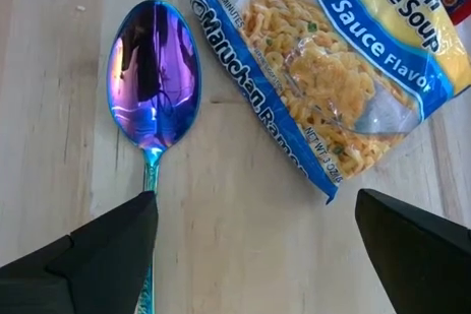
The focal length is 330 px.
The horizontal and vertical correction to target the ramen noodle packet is 4 centimeters to the right and 4 centimeters up.
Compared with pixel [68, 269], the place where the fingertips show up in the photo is higher.
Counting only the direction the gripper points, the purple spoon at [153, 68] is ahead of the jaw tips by 5 centimeters.
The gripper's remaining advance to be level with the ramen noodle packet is 6 centimeters.
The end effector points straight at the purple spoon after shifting 5 centimeters to the left and 4 centimeters up.
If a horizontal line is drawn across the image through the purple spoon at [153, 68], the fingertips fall below it.
